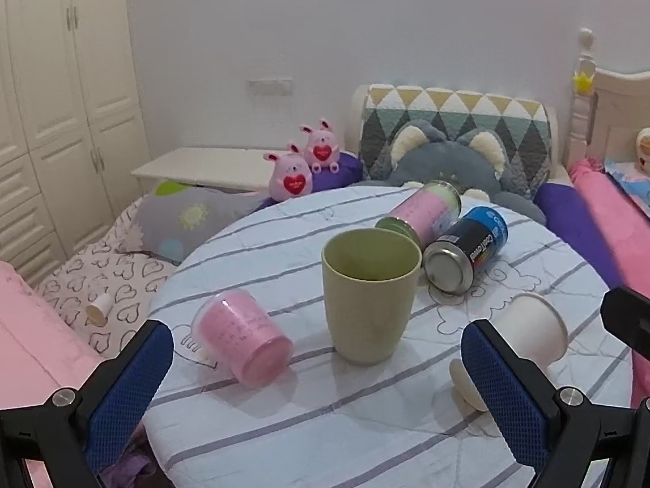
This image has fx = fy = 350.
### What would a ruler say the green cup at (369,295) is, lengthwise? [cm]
approx. 12.0 cm

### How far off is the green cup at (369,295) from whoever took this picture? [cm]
approx. 24.3 cm

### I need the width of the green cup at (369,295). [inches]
approx. 2.8 in

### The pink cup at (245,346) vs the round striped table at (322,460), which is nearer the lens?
the round striped table

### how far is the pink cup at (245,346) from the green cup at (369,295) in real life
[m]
approx. 0.103 m

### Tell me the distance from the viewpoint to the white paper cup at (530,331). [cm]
approx. 22.3 cm

